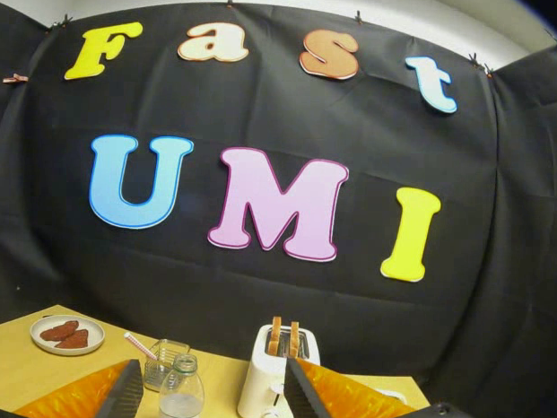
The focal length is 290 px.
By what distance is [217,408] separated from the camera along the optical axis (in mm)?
401

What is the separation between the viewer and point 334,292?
75.2cm

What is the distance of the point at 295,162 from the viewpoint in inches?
30.77

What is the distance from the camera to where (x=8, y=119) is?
0.738 m

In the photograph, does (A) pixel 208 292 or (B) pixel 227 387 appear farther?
(A) pixel 208 292

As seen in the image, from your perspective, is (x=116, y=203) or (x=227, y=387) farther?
(x=116, y=203)

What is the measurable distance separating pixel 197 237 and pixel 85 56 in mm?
947

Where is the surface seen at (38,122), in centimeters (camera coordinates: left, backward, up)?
(85.2, -77.9, 41.6)

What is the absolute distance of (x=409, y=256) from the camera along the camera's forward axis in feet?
2.519

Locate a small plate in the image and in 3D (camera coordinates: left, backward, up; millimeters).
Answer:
(67, 335), at (515, -526, -357)

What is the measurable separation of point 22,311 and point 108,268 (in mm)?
501

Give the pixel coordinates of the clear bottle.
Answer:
(180, 404)

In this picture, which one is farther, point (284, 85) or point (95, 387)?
point (284, 85)

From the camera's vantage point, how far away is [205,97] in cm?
79.6

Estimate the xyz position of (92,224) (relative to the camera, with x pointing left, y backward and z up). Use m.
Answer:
(0.551, -0.754, -0.041)

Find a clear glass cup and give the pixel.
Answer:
[164,362]

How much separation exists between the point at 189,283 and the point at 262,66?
2.523 ft

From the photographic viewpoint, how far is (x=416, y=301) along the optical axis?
0.757 metres

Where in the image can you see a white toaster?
(273, 380)

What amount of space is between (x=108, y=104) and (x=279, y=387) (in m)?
0.999

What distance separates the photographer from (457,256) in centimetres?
77.2
